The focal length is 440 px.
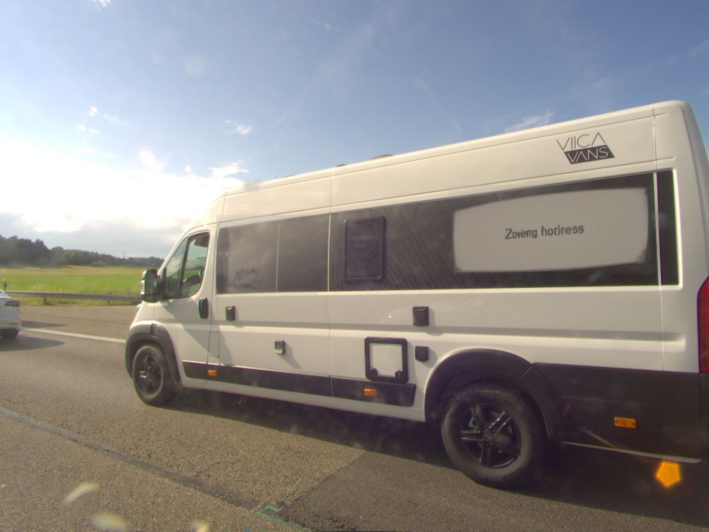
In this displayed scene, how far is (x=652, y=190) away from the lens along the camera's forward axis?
255 cm

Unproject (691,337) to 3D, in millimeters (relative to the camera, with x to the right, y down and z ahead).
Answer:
(1914, 389, 2451)

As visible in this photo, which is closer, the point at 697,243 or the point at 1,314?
the point at 697,243

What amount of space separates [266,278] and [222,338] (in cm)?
80

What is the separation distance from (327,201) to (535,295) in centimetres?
191

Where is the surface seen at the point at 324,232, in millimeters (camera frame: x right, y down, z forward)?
(-273, -292, 3935)

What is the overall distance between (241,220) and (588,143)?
317 cm

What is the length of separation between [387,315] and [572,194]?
156 cm

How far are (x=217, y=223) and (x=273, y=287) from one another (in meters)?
1.09

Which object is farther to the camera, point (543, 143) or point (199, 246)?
point (199, 246)

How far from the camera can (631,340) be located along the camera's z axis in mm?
2612

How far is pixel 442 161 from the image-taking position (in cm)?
339

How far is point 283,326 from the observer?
4067mm

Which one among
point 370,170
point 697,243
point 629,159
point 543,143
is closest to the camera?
point 697,243

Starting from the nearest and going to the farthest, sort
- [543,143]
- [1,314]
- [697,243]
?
[697,243] < [543,143] < [1,314]

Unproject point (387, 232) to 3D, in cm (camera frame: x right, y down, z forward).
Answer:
(27, -27, 358)

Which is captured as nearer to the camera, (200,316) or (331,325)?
(331,325)

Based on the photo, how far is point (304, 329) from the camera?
394 cm

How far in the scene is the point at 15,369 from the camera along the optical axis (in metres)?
7.17

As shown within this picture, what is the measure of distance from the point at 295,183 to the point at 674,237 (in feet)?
9.83

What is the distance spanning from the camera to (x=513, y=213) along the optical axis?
9.95ft

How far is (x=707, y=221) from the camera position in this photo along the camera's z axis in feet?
8.13

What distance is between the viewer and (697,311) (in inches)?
96.8
